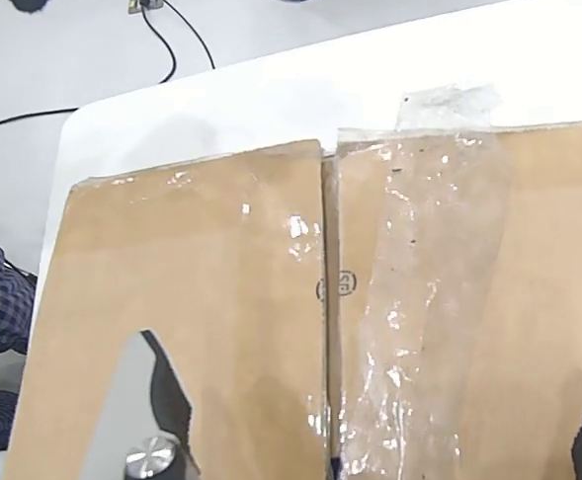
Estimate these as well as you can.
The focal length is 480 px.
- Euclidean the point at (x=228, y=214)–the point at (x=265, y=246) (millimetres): 22
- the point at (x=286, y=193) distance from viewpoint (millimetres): 199
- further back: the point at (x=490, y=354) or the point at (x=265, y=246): point at (x=265, y=246)
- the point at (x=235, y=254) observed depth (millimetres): 194
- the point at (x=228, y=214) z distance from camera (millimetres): 203
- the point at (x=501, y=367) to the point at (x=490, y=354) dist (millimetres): 6
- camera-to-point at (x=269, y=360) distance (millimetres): 168
